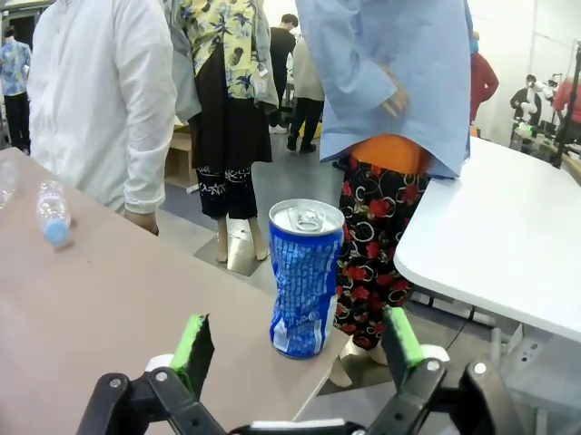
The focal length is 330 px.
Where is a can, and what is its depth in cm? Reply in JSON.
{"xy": [305, 226], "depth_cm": 21.1}
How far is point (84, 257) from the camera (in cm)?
36.1
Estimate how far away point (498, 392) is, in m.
0.074
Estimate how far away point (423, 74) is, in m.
0.577
